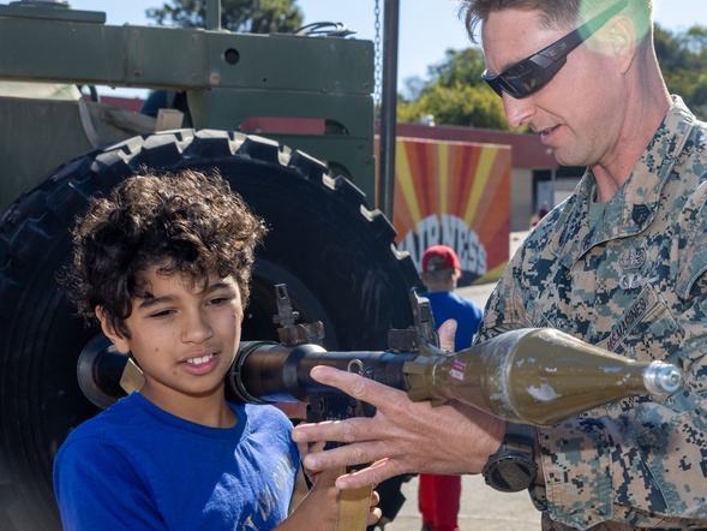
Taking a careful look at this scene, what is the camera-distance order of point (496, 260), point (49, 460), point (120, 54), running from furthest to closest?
point (496, 260)
point (120, 54)
point (49, 460)

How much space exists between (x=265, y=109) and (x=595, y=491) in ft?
7.58

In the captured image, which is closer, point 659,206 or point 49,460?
point 659,206

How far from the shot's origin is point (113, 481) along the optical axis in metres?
1.79

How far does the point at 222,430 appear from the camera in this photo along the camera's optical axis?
2.03 m

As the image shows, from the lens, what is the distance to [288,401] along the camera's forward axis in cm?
218

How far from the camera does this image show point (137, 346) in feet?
6.49

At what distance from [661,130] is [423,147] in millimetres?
15746

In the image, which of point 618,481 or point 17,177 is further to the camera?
point 17,177

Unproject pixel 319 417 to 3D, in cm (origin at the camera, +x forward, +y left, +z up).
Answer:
(200, 6, -27)

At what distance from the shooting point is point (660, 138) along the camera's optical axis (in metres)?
2.19

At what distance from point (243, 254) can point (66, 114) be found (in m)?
1.54

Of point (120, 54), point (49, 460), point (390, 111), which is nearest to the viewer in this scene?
point (49, 460)

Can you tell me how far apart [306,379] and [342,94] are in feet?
6.71

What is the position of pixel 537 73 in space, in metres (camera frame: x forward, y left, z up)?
(2.14, -0.34, 0.35)

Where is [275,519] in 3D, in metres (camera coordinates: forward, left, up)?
(2.02, 0.14, -0.45)

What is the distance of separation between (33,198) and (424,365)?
1476 mm

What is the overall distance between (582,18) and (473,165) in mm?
17030

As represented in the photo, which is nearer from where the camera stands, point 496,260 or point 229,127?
point 229,127

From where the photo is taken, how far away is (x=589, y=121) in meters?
2.18

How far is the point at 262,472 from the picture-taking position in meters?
2.04

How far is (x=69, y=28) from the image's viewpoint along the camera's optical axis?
11.2ft

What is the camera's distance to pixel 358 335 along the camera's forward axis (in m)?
3.17
